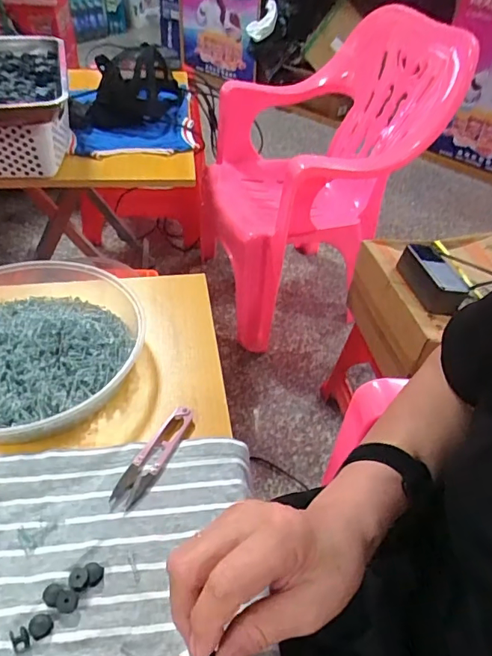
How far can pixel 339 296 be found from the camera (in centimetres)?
141.8

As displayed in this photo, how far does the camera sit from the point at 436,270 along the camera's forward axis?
2.537 feet

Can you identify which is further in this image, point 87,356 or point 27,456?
point 87,356

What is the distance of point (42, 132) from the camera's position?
0.78 metres

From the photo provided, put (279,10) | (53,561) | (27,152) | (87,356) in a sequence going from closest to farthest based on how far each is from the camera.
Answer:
(53,561)
(87,356)
(27,152)
(279,10)

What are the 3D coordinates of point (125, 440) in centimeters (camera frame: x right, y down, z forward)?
(-10.6, 9.9, 43.3)

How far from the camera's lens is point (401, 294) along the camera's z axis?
0.79 metres

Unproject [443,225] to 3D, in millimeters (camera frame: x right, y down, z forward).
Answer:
(722, -377, 1821)

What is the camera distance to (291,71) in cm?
235.9

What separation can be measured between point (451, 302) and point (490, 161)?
4.979ft

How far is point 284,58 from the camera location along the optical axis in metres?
2.30

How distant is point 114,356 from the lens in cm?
47.1

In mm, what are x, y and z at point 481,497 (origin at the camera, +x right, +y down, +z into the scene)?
(141, 101, 297)

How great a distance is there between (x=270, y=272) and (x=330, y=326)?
0.30 metres

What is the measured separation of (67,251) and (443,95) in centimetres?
110.5

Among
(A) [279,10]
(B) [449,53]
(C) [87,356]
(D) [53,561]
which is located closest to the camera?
(D) [53,561]

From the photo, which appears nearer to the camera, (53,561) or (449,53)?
(53,561)

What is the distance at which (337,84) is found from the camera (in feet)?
4.14

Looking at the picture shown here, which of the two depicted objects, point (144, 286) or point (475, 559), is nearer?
point (475, 559)

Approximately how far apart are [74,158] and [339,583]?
828mm

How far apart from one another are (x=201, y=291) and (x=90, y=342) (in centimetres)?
15.6

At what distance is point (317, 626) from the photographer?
0.26 meters

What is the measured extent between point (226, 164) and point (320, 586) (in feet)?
3.84
